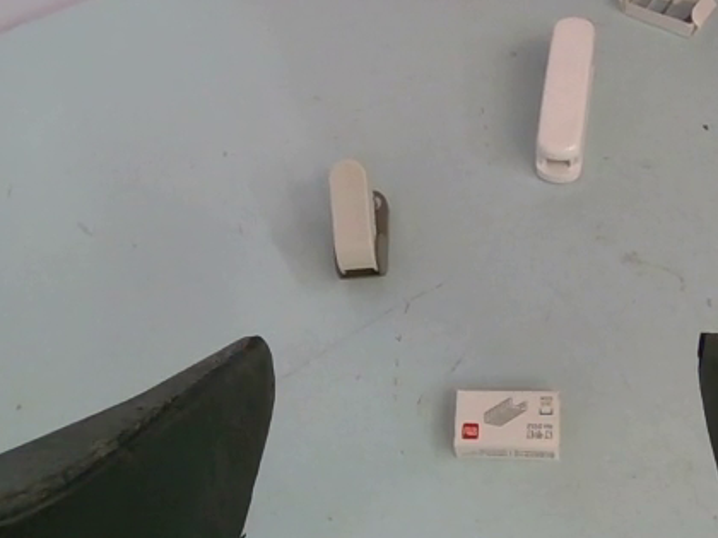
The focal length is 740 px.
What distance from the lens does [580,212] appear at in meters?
0.443

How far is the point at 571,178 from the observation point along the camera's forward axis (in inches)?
17.83

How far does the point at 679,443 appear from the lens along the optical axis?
1.188 feet

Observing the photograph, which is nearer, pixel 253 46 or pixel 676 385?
pixel 676 385

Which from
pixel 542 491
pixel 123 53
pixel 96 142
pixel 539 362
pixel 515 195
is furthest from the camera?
pixel 123 53

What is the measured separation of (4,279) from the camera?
0.516 meters

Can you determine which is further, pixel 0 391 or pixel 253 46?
pixel 253 46

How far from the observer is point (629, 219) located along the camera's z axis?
0.433 meters

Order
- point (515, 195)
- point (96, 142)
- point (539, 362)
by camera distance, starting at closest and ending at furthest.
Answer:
point (539, 362), point (515, 195), point (96, 142)

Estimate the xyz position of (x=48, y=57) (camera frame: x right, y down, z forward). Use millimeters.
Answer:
(-235, -165, 618)

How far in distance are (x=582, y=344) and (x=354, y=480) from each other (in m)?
0.145

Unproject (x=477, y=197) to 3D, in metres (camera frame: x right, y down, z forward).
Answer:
(0.077, -0.046, 0.466)

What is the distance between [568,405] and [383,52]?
301 mm

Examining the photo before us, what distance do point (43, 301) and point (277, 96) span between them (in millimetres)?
205

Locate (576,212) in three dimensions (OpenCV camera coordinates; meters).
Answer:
(0.137, -0.035, 0.444)

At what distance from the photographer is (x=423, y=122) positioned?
507 mm

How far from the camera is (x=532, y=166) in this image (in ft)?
1.539

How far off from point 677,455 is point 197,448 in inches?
12.44

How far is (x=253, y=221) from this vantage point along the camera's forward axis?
1.626ft

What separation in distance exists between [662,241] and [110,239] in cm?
35.3

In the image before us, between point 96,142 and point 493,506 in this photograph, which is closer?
point 493,506

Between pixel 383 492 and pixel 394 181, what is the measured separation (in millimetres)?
200

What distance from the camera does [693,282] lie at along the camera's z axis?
40.3cm
